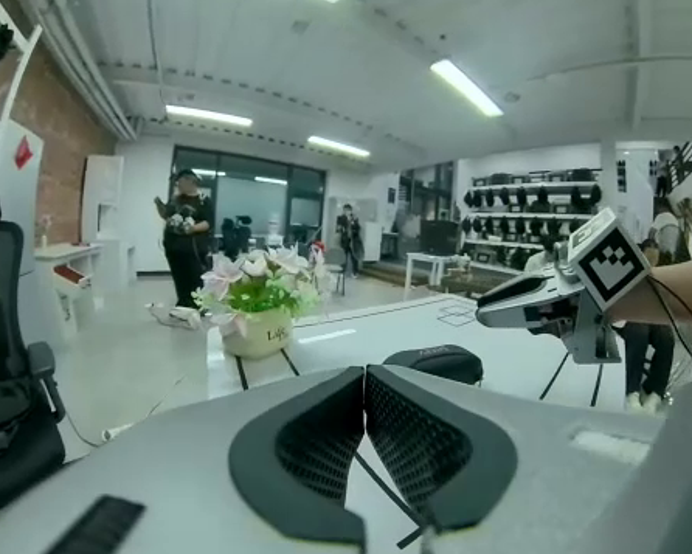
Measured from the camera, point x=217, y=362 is 0.351 m away.
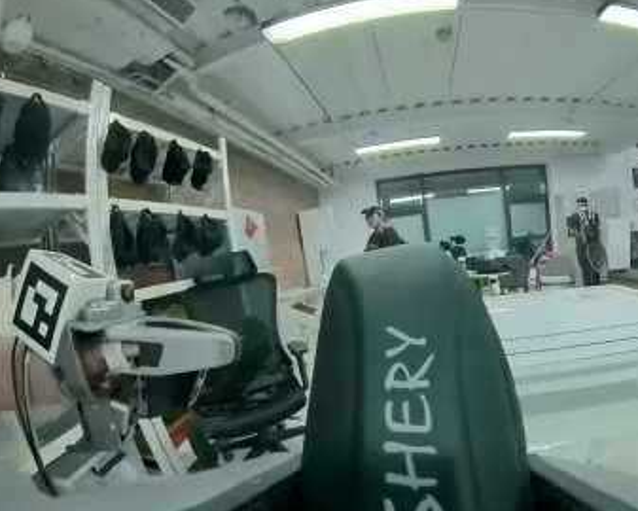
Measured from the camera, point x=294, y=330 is 3.011 m away.
